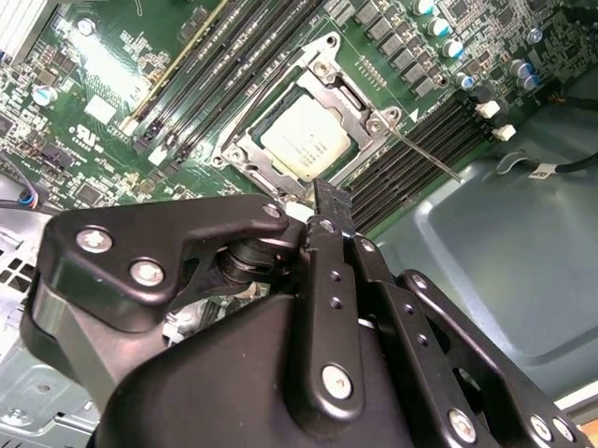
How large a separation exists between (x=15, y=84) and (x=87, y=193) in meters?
0.07

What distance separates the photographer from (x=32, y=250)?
10.53 inches

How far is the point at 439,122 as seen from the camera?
8.73 inches

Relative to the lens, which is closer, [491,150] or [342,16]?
[342,16]

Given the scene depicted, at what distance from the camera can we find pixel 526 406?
0.271ft

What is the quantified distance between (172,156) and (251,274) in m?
0.12

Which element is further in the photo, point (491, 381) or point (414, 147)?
point (414, 147)

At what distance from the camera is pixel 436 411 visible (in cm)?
6.7

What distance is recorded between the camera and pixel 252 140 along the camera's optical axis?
216mm

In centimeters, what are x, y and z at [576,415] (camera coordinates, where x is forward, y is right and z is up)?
(13.0, 9.9, -6.9)

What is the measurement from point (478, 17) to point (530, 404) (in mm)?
192

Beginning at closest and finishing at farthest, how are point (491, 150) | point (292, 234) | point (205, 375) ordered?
1. point (205, 375)
2. point (292, 234)
3. point (491, 150)

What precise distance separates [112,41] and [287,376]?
0.19 meters

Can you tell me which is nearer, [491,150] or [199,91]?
[199,91]

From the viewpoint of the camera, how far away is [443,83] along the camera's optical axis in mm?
211

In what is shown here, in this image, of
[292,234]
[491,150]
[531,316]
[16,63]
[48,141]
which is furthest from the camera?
[491,150]

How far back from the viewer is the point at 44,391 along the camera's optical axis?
0.683 feet

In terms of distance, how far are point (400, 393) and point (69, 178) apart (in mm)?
230

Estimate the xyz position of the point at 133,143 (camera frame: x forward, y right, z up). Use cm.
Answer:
(21.8, -9.8, 4.7)

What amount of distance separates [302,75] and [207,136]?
0.07 meters

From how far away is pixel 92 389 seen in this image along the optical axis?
0.07 m

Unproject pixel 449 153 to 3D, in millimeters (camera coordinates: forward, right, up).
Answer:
(233, 96, 44)

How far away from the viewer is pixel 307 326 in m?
0.07
